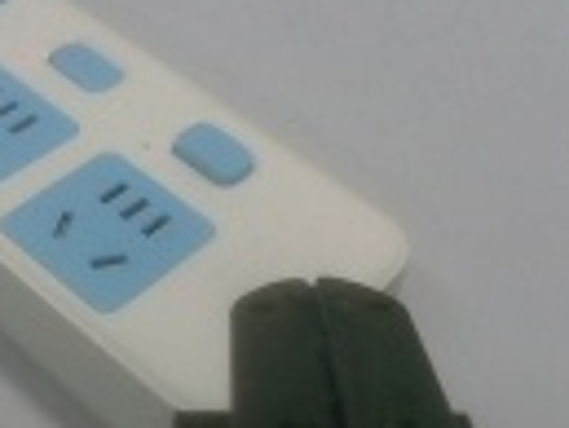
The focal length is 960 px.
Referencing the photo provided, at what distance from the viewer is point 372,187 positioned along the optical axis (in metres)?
0.266

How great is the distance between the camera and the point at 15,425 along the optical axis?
199 millimetres

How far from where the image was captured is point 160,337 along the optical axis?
0.184m

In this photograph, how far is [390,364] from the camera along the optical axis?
0.094 m

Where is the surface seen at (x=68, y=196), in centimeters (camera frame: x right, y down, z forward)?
(-4.7, -0.4, 20.5)

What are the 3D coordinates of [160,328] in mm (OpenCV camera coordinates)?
(-24, 23, 185)

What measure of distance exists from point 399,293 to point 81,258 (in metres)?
0.086

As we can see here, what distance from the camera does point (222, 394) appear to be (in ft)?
0.583

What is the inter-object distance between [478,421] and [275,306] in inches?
4.71

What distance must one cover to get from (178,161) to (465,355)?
8.3 centimetres

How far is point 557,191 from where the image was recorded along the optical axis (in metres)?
0.277

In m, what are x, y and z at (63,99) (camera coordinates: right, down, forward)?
(-0.052, -0.027, 0.226)

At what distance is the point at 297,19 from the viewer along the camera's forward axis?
31.2cm

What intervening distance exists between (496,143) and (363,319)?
189mm

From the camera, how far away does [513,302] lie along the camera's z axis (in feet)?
0.808

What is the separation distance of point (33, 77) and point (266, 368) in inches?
6.14

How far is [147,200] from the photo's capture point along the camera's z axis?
207 millimetres

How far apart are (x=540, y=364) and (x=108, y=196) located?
0.365ft
